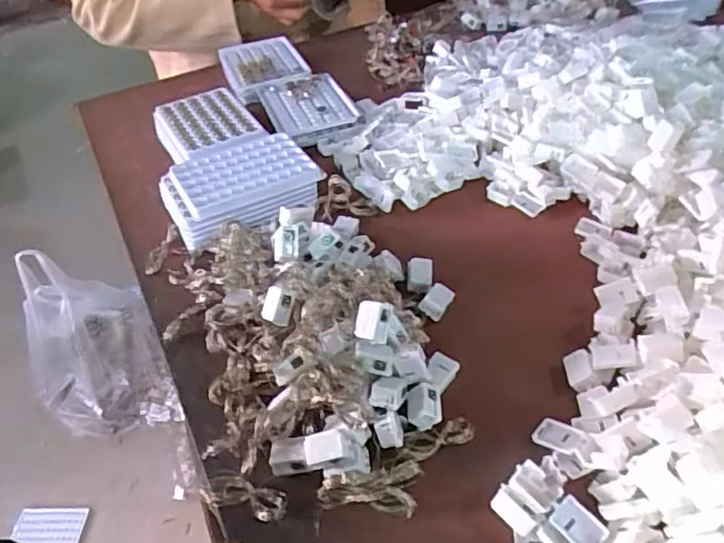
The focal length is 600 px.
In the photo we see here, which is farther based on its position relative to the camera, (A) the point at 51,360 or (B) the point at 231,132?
(A) the point at 51,360

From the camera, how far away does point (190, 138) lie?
62.8 centimetres

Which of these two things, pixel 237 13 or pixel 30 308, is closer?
pixel 237 13

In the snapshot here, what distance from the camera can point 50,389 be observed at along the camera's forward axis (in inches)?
49.49

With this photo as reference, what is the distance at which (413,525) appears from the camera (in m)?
0.347

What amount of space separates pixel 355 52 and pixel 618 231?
0.462 m

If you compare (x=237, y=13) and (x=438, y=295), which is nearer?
(x=438, y=295)

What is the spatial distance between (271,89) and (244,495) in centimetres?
50.6

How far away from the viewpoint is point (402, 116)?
2.206 ft

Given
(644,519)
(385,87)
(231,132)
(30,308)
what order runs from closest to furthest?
(644,519) → (231,132) → (385,87) → (30,308)

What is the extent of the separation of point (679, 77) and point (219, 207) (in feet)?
1.566

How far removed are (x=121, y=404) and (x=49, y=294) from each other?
0.257 m

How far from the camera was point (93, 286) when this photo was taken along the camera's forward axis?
1.174 meters

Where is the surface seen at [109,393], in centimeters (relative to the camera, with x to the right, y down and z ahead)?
(-51.0, 24.6, 120.2)

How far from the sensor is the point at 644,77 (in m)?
0.559

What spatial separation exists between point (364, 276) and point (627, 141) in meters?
0.271

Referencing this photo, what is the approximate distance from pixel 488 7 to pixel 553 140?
1.286 ft

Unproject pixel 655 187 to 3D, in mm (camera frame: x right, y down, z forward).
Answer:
(250, -71, 508)

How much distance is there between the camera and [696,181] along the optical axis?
49.1 centimetres

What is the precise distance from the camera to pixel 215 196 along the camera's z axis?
54.2cm

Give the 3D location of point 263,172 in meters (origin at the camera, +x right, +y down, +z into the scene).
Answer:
(-0.093, -0.093, 0.561)

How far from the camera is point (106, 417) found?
3.909ft

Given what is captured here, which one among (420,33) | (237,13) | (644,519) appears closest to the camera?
(644,519)
